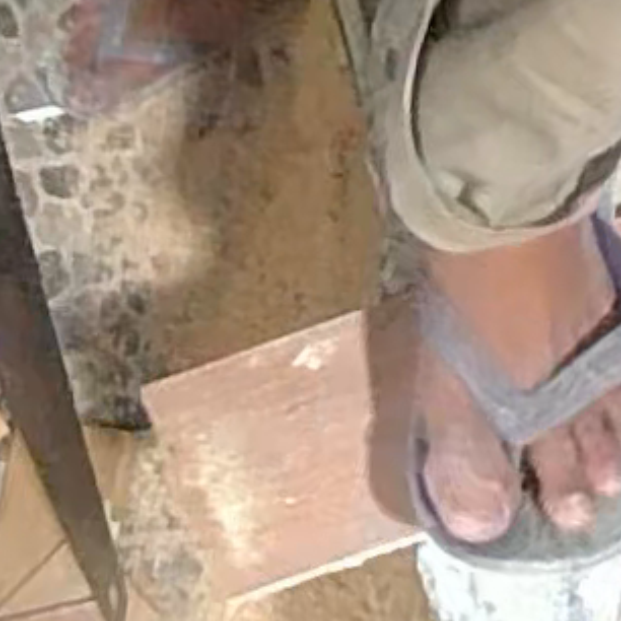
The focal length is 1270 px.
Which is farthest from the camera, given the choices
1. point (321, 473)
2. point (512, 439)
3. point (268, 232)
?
point (268, 232)

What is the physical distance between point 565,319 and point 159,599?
0.57 m

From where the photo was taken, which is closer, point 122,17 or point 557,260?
point 557,260

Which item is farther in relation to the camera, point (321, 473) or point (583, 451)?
point (321, 473)

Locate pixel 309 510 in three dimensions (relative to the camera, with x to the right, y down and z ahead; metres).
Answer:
(-0.001, 0.086, 0.548)

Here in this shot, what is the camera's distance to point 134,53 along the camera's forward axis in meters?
1.08

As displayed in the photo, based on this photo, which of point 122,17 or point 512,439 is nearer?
point 512,439

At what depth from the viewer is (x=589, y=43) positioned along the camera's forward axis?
1.196ft

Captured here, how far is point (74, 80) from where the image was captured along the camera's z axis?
1075mm

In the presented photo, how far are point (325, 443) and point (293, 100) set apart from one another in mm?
579

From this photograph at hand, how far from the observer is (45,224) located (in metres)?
1.05

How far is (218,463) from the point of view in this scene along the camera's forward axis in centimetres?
55.4

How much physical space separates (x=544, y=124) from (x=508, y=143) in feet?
0.05

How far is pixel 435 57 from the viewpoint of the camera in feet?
1.51

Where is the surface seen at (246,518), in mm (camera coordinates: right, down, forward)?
(-28, 89, 546)

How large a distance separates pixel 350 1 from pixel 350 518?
655mm

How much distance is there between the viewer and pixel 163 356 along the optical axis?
1028mm

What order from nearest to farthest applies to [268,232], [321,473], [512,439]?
1. [512,439]
2. [321,473]
3. [268,232]

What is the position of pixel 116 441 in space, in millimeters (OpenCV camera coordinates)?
(-154, 104, 1004)

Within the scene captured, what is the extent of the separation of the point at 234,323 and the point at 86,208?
161 mm

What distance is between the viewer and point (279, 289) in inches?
40.90

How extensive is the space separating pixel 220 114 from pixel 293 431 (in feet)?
1.86

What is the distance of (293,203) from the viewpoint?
1061 mm
